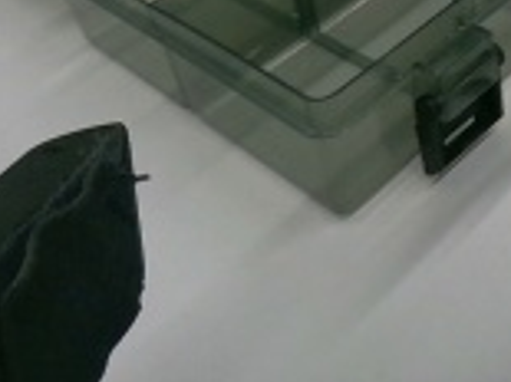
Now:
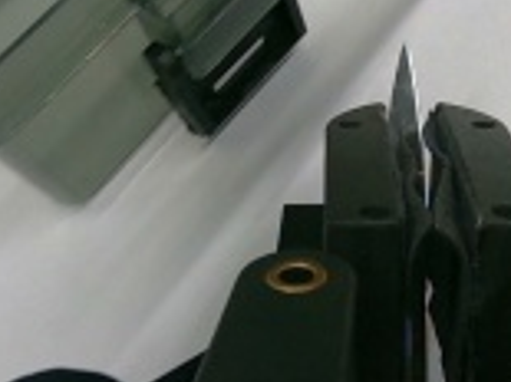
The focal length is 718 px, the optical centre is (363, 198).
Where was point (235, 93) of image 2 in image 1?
[457, 148]
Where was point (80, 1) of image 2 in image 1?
[393, 59]
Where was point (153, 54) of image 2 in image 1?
[422, 102]
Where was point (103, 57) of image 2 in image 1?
[393, 100]
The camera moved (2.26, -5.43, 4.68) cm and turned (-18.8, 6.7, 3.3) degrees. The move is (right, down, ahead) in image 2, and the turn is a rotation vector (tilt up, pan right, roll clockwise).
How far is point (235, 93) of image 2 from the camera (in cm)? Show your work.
Same point in image 1: (457, 148)
Lens distortion: small
Corrected for the turn = (457, 148) rotated by (18.8, -6.7, -3.3) degrees = (366, -106)
Shift in y = -106 − 93 = -199 px
Pixels from centre = -106 − 198 = -304 px
Depth = (focal length × move down − pixels from centre × move ahead) ÷ shift = (718 × (-5.43) − (-304) × 4.68) ÷ (-199) = (-3898.74 − (-1422.72)) ÷ (-199) = -2476.02 ÷ (-199) = 12.4 cm
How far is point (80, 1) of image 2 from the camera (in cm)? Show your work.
Same point in image 1: (393, 59)
Lens distortion: small
Corrected for the turn = (393, 59) rotated by (18.8, -6.7, -3.3) degrees = (290, -213)
Shift in y = -213 − 1 = -214 px
Pixels from centre = -213 − 198 = -411 px
Depth = (focal length × move down − pixels from centre × move ahead) ÷ shift = (718 × (-5.43) − (-411) × 4.68) ÷ (-214) = (-3898.74 − (-1923.48)) ÷ (-214) = -1975.26 ÷ (-214) = 9.2 cm
